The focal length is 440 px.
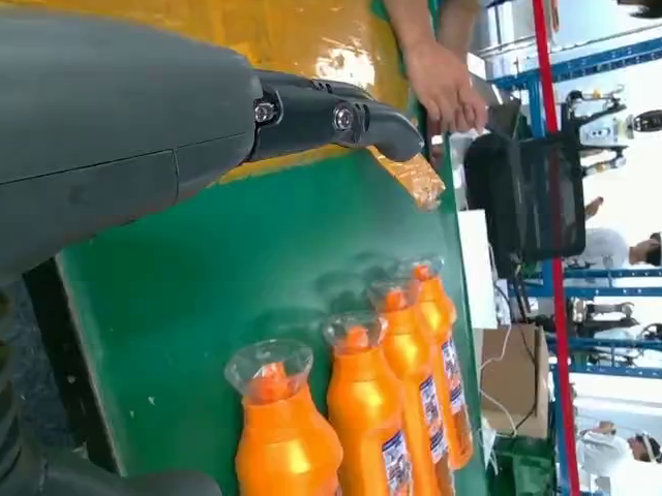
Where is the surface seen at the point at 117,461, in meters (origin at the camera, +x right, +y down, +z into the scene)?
(-0.122, 0.122, 0.244)

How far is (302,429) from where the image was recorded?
1.036 feet

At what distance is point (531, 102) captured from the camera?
223.1 cm

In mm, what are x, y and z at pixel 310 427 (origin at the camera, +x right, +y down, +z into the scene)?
(-15, 131, 321)

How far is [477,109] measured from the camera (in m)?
0.733

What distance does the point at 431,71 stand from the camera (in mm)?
678

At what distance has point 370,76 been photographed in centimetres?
59.0

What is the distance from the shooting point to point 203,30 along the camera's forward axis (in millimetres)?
332

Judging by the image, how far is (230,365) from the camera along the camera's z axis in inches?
12.39

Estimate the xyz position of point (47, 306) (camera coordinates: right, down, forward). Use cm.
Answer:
(-15.1, 3.1, 22.7)

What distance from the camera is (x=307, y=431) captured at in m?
0.318

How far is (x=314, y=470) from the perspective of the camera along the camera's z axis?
310 mm
